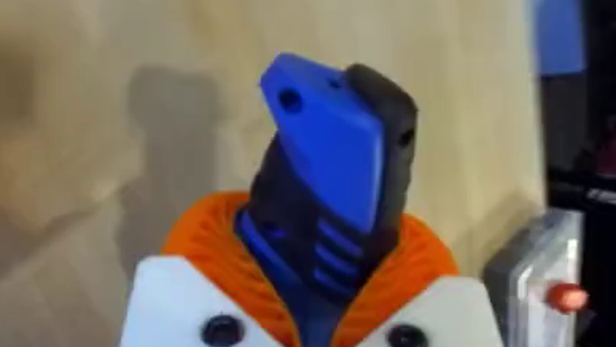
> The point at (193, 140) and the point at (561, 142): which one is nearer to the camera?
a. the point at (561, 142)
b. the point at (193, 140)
b
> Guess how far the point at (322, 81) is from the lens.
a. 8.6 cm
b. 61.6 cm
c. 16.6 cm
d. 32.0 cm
c
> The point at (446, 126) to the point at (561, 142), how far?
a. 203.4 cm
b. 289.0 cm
b
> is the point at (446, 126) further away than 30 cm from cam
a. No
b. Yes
b
